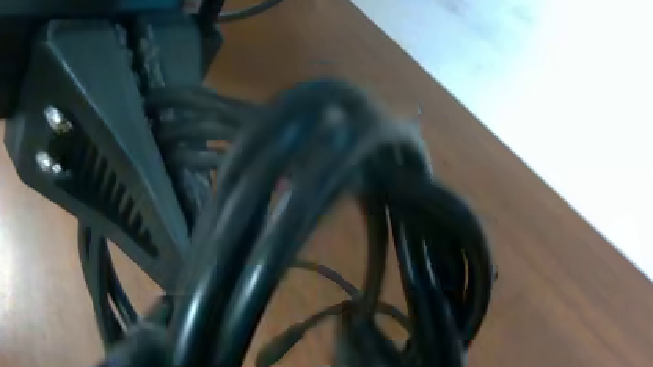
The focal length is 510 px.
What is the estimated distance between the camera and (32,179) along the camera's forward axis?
0.153m

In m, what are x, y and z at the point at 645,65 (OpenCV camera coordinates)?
(0.326, -0.123, 0.557)

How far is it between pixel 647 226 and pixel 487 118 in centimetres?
24.8

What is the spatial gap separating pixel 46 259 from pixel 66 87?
18.55 inches

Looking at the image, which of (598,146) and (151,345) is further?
(598,146)

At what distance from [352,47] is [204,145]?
31.13 inches

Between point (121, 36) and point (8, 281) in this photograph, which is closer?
point (121, 36)

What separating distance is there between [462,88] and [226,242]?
766 mm

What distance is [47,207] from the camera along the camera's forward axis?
0.563m

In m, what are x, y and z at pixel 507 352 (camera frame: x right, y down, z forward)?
(0.174, 0.163, 0.535)

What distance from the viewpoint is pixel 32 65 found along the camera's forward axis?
4.98 inches

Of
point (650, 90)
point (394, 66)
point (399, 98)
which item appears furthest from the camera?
point (394, 66)

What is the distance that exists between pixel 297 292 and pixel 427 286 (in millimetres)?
420

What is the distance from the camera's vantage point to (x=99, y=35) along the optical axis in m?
0.126

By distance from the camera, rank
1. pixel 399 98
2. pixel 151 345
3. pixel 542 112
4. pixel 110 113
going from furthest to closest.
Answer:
1. pixel 399 98
2. pixel 542 112
3. pixel 110 113
4. pixel 151 345

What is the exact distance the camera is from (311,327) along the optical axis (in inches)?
19.85

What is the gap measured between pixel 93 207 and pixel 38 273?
1.430 feet

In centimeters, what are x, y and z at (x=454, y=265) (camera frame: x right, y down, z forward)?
(3.2, 2.1, 13.6)

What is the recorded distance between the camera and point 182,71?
0.465 ft

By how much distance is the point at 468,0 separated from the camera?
74.2 centimetres

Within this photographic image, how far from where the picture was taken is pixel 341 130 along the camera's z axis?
0.096 metres

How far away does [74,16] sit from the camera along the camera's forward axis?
0.125 metres

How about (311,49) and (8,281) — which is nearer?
(8,281)
